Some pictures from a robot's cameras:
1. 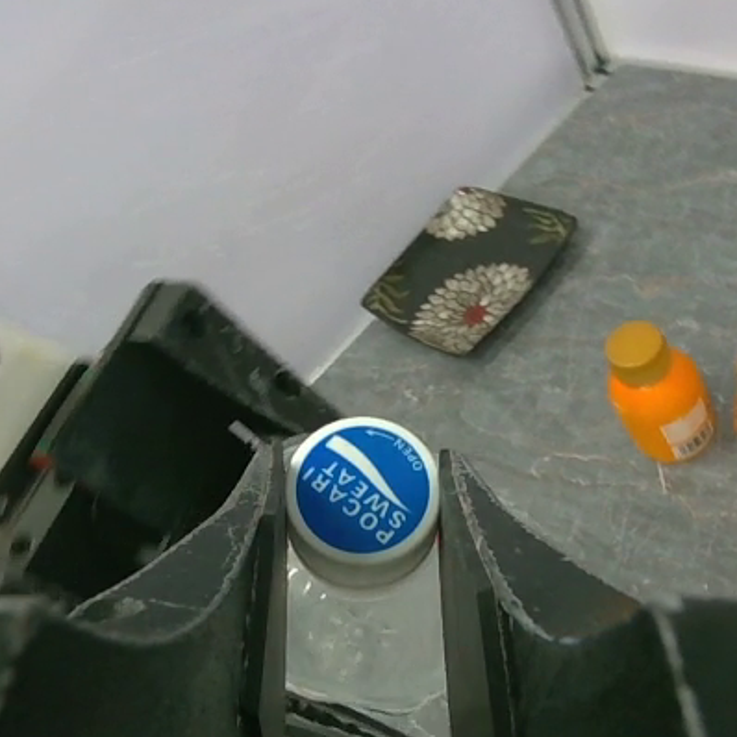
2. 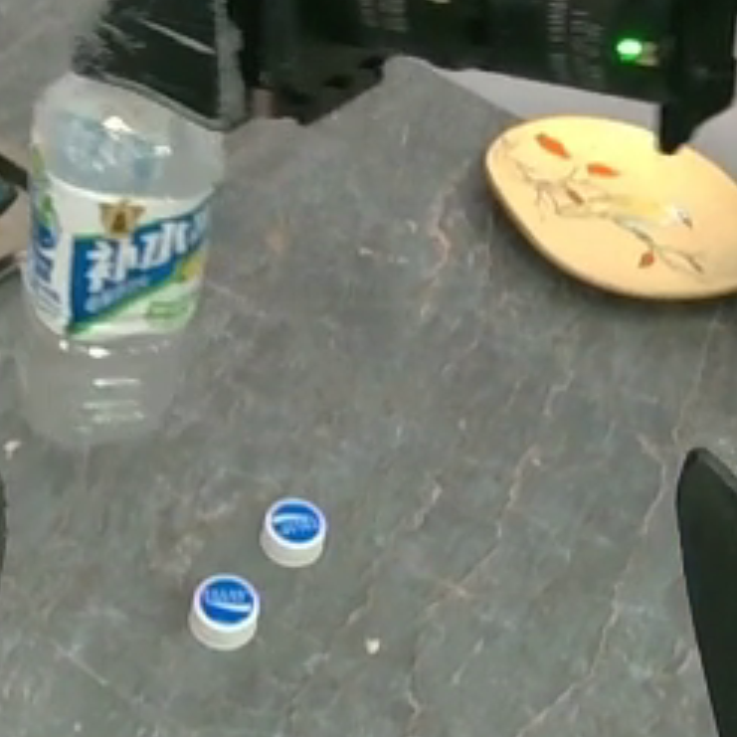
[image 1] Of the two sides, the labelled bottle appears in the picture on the right.
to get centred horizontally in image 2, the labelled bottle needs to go right.
